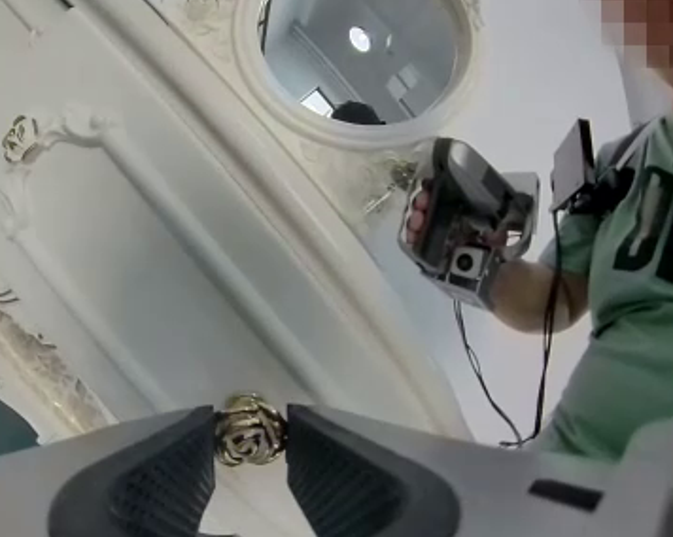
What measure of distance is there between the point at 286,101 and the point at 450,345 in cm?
74.4

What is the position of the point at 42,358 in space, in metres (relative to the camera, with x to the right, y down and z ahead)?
(-0.328, 0.109, 0.207)

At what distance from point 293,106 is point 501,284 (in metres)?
0.458

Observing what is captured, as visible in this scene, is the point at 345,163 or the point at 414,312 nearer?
the point at 345,163

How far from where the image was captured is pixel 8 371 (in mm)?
187

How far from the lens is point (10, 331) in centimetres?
18.7

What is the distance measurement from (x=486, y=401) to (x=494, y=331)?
25.7 centimetres

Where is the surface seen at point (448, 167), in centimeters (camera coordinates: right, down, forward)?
(9.2, -7.9, 23.0)

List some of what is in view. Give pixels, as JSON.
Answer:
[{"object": "oval mirror", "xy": [360, 40]}, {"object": "brass drawer knob", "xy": [252, 426]}]

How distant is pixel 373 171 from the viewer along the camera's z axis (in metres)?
0.569

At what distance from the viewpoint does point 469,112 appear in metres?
0.695

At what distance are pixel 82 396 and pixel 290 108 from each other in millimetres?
582

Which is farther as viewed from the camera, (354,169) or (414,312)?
(414,312)

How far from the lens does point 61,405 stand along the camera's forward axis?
21.7cm

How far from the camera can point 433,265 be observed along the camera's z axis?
0.302 m

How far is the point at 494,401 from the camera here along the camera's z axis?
95.2 centimetres

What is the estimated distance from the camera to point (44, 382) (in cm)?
20.8
